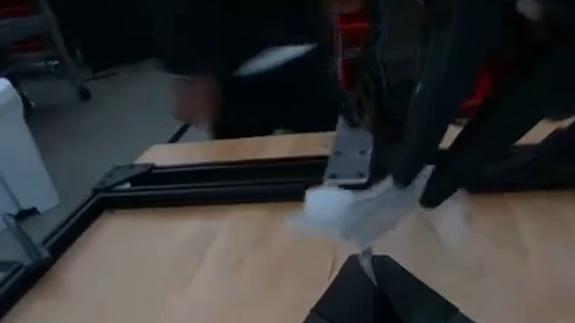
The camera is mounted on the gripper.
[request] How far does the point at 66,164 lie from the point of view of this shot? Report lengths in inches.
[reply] 108.0 in
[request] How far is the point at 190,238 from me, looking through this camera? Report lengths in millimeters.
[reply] 480 mm
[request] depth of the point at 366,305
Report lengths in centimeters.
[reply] 7.4 cm
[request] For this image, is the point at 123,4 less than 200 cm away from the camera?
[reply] no
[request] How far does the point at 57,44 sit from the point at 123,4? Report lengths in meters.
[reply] 0.822 m
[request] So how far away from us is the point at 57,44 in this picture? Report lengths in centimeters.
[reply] 367.2 cm
